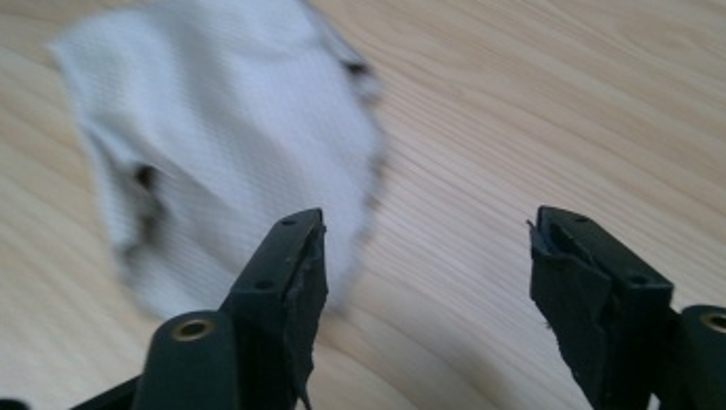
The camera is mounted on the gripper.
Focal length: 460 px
[request] Who is nearer to the camera, the cloth near [222, 134] or the spot at [639, 385]?
[reply] Closer: the spot at [639, 385]
[request] What distance is the spot at [84, 233] from the camera at?
[reply] About 159 mm.
[request] Looking at this photo, what's the depth of the spot at [377, 143]?
[reply] It's 170 mm away.
